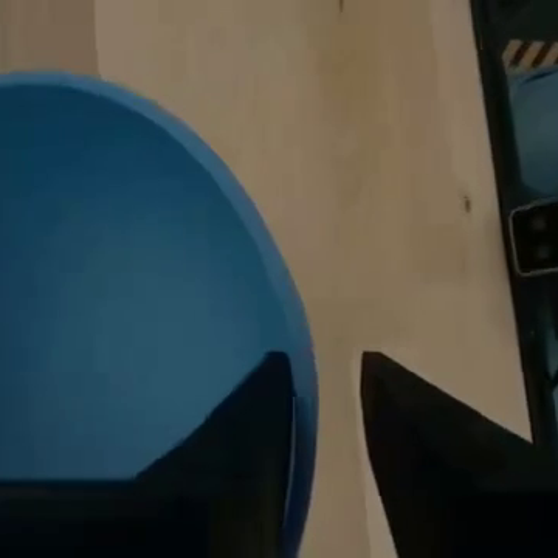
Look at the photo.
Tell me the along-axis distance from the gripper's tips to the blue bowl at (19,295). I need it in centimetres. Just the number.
4.9
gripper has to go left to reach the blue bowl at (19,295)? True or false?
true
